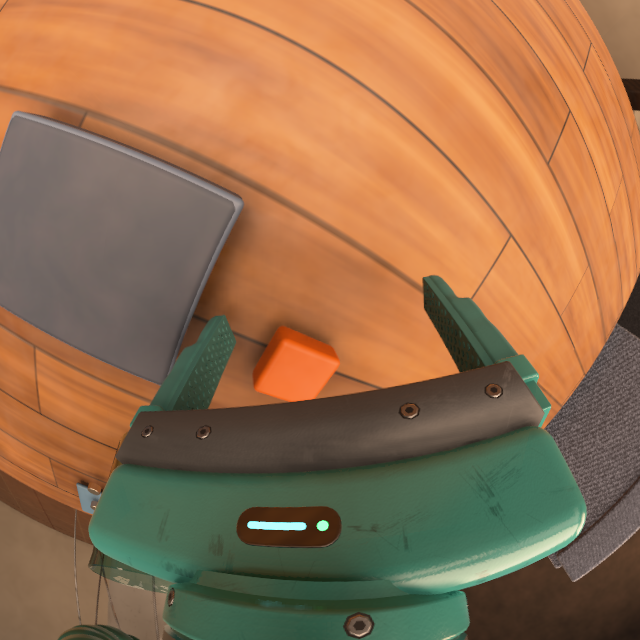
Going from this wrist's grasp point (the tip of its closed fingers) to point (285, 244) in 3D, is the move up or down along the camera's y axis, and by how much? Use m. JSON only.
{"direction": "up", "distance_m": 0.040}

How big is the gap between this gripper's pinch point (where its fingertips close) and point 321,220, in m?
0.056

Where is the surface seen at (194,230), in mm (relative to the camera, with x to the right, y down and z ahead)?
(-57, -41, 115)

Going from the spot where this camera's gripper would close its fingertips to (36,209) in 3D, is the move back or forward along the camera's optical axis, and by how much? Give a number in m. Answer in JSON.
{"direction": "back", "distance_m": 0.070}

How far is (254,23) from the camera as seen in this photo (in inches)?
3.64

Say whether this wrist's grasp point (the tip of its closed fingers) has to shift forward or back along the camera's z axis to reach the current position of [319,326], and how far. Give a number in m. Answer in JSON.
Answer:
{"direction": "forward", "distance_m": 0.042}

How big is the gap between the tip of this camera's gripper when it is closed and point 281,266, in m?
0.041

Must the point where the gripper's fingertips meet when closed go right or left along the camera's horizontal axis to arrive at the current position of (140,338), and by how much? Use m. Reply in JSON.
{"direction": "left", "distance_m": 0.100}

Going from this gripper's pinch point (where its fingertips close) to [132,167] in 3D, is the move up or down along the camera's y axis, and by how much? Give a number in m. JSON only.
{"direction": "up", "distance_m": 0.064}

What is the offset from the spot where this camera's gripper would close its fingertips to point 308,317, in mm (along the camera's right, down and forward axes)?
(-10, 3, 37)

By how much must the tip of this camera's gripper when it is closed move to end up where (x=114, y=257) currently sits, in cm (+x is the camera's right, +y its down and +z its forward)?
(-10.2, -2.6, -4.4)

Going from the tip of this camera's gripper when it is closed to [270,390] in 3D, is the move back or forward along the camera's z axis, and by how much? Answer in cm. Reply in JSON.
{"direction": "forward", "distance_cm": 2.6}

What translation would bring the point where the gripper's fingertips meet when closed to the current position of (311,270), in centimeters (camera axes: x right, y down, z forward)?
(-0.7, -2.6, 2.2)

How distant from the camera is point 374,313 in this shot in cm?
20.1

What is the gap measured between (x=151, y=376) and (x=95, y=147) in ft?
0.423

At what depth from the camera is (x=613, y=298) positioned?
32.0 cm

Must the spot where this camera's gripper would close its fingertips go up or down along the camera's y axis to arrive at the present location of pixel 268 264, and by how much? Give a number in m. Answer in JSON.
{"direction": "up", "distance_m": 0.029}

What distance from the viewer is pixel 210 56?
0.322 ft

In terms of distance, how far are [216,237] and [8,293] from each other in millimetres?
146
